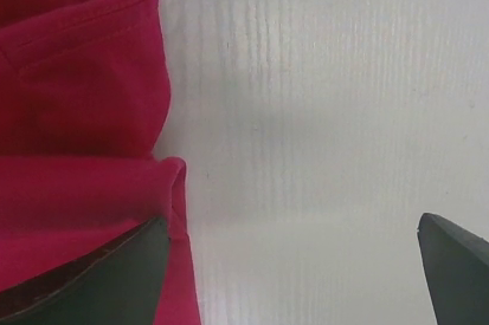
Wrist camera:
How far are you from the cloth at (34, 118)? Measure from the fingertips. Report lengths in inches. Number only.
3.9
